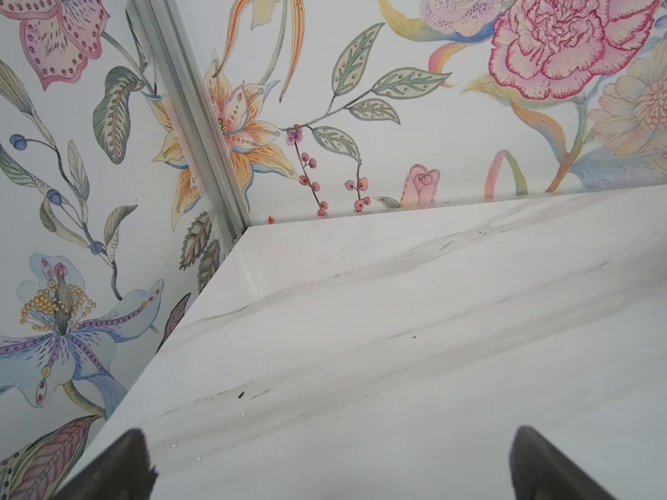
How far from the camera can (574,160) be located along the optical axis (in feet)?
1.450

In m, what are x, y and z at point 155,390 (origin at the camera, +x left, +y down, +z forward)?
(0.149, 0.109, 0.310)

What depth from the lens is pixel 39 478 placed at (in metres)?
0.301

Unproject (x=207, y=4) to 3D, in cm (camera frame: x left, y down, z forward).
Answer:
(15.1, -27.6, 43.5)

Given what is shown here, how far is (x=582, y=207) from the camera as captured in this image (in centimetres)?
38.8

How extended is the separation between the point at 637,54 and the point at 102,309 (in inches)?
23.66

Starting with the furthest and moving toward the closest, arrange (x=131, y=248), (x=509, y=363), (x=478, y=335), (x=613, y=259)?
(x=131, y=248) → (x=613, y=259) → (x=478, y=335) → (x=509, y=363)

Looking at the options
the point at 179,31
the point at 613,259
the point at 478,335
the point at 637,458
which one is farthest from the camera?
the point at 179,31

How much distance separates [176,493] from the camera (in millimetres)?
233

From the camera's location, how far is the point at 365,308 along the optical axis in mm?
335

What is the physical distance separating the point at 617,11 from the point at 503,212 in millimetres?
216

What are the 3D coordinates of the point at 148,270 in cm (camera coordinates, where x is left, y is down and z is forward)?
(21.2, 2.1, 42.1)

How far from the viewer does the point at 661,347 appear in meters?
0.241

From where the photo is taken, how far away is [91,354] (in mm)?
350

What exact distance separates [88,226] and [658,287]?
49.1cm

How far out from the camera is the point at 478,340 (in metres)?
0.277

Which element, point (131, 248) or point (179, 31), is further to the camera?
point (179, 31)

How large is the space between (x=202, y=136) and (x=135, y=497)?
0.467 m

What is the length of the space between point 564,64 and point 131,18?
48.7cm

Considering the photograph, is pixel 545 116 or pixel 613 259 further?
pixel 545 116

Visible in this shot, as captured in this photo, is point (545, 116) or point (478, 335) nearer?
point (478, 335)

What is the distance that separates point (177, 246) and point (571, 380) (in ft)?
1.406

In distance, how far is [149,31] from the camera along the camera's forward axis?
1.408 feet
